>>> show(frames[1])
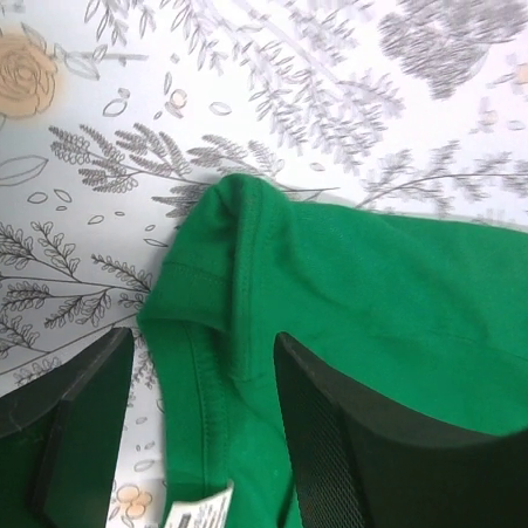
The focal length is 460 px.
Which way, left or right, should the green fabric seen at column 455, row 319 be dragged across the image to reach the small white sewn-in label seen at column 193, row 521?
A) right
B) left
B) left
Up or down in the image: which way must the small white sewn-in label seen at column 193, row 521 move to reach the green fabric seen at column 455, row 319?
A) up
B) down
A) up
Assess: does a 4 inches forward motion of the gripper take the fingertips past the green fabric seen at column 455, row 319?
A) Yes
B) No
A) Yes
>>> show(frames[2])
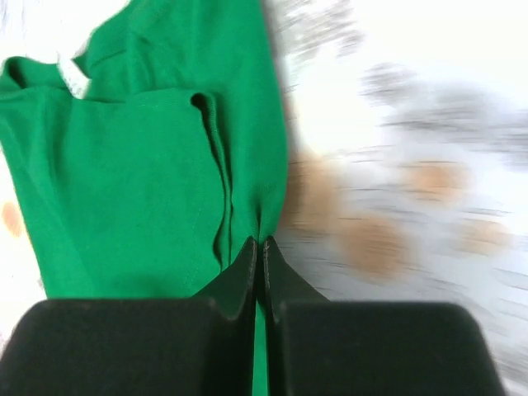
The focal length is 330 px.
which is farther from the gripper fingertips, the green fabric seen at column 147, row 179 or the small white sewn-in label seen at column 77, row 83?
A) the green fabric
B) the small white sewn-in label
B) the small white sewn-in label
